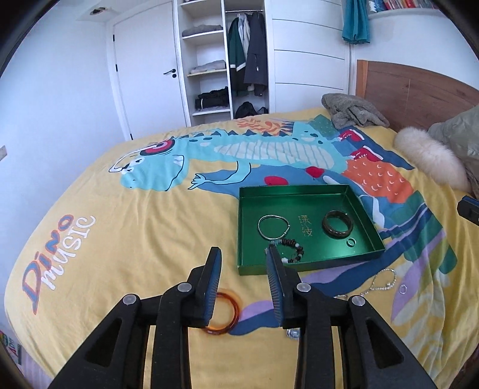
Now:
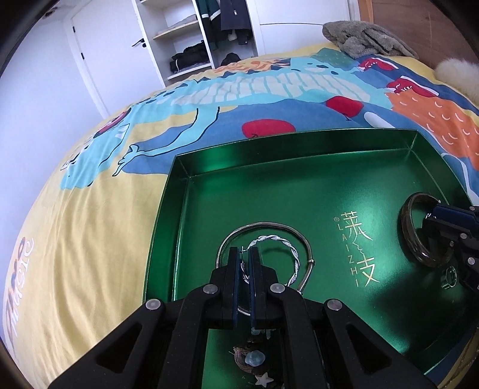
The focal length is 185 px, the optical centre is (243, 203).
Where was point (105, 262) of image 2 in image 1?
[200, 227]
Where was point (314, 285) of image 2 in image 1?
[290, 233]
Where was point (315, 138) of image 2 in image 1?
[295, 188]
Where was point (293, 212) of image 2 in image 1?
[284, 213]
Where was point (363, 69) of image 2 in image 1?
[340, 139]
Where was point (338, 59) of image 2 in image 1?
[327, 128]
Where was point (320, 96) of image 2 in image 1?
[304, 165]
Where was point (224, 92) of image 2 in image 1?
[251, 152]
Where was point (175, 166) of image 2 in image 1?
[240, 193]
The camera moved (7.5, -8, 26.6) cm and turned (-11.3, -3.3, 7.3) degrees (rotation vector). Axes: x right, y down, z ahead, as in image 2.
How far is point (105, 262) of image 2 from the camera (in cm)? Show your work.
In image 1: (200, 227)
Lens distortion: too large to triangulate
Depth ≈ 14.7 cm
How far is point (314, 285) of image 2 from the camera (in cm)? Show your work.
In image 1: (290, 233)
Lens distortion: too large to triangulate
Depth ≈ 10.9 cm
